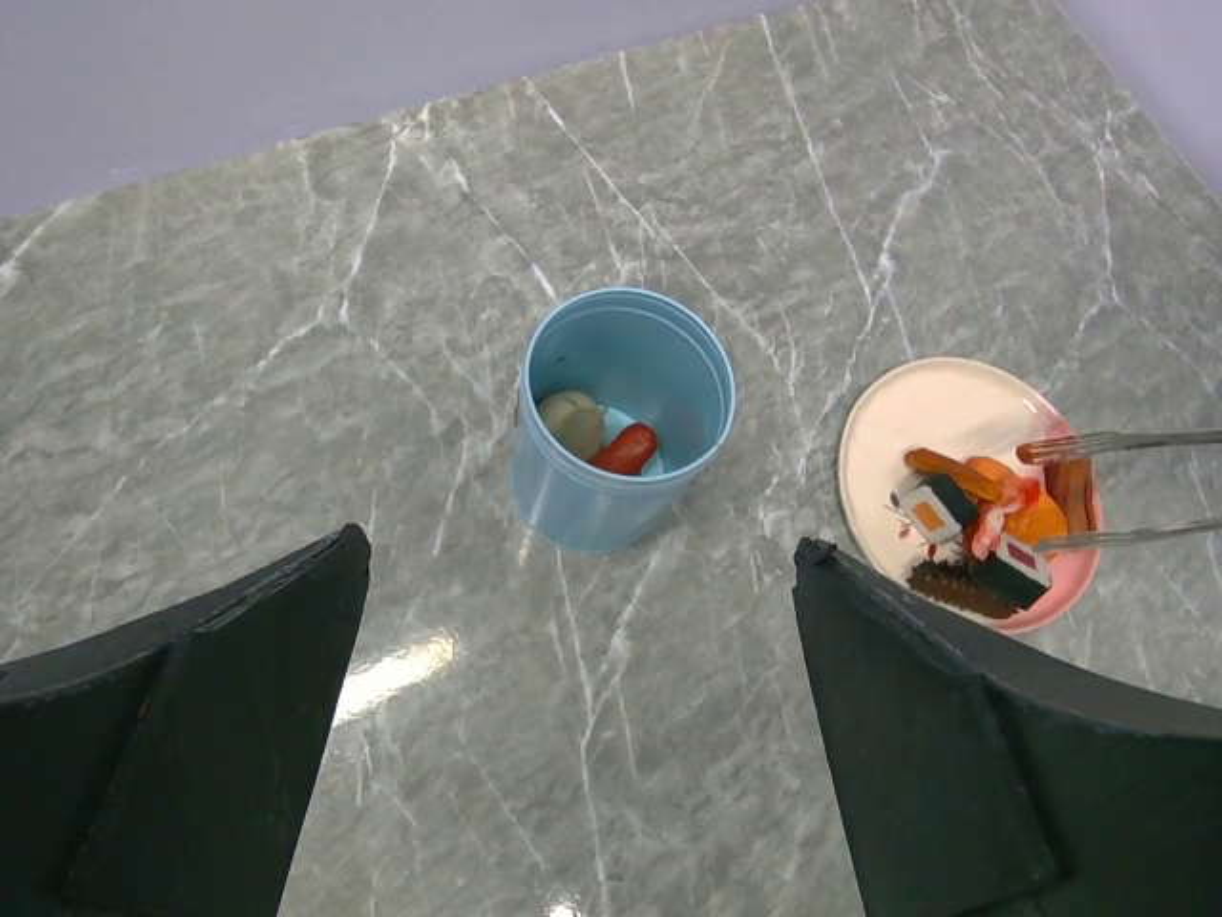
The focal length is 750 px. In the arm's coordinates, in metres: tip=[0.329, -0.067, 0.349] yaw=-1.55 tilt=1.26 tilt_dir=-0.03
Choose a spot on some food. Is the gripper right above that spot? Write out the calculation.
Food: at (569, 415)
Where the gripper would land: (515, 689)
Error right in the picture ≈ 0.022 m
Error up in the picture ≈ 0.157 m
Picture right, in the arm's axes = (cos(yaw), sin(yaw)) = (cos(-1.55), sin(-1.55)) = (0.021, -1.000)
Picture up, in the arm's axes = (-sin(yaw), cos(yaw)) = (1.000, 0.021)
Move = error right * picture right + error up * picture up = 0.022 * (0.021, -1.000) + 0.157 * (1.000, 0.021) = (0.157, -0.019) m
Target = tip + move = (0.329, -0.067) + (0.157, -0.019) = (0.486, -0.086) m
Length of the move = sqrt(0.157^2 + (-0.019)^2) = 0.158 m
Lined up (within 0.02 m)? 0.158 >= 0.02, so no
